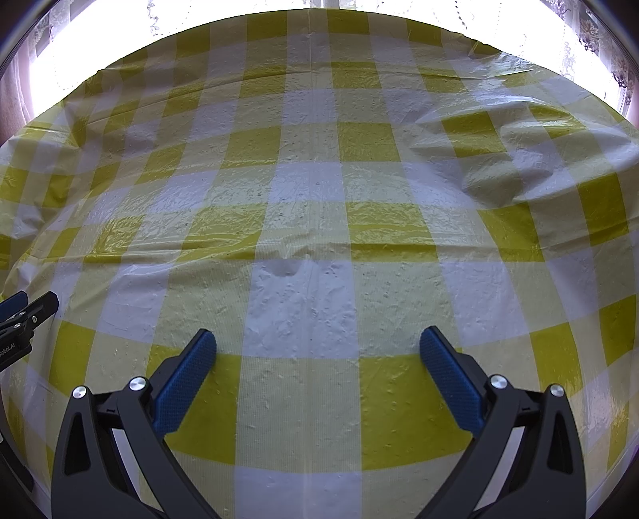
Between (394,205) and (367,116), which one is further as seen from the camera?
(367,116)

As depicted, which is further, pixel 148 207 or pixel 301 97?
pixel 301 97

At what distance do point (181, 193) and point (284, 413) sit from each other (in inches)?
7.67

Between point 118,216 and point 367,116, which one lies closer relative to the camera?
point 118,216

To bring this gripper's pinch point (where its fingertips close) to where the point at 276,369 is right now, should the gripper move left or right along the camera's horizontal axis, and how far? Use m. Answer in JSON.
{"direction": "left", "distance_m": 0.021}

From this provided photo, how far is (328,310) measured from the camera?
0.125m

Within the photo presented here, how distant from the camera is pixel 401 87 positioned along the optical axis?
0.733 feet

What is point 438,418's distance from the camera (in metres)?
0.089

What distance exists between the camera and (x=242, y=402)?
0.097m

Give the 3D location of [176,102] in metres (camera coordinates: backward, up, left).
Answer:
(-0.237, 0.219, 0.193)

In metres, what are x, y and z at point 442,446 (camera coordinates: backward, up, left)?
(-0.080, -0.085, -0.057)

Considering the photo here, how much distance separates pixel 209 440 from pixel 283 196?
0.543 ft

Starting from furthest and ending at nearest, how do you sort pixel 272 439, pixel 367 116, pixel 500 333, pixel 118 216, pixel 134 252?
pixel 367 116 → pixel 118 216 → pixel 134 252 → pixel 500 333 → pixel 272 439

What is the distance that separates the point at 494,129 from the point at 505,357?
217 millimetres

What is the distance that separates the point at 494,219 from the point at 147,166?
14.39 inches

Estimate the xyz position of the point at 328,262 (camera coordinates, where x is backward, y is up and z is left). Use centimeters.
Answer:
(-14.2, 0.1, -0.5)

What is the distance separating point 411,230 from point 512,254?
0.087 m

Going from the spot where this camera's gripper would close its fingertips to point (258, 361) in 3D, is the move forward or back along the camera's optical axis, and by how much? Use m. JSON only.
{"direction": "back", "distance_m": 0.020}

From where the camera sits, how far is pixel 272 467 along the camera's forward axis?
79mm

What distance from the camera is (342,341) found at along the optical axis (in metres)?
0.115

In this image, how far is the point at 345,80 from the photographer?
231 mm

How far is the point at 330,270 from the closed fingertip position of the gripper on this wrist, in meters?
0.035

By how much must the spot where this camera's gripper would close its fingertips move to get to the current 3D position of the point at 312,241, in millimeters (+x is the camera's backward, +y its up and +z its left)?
(-22, 50, 5)

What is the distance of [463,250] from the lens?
0.147m

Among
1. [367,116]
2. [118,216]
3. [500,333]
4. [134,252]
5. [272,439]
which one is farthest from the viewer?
[367,116]

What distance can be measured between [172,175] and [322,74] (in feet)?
0.692

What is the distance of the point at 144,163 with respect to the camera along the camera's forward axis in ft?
0.745
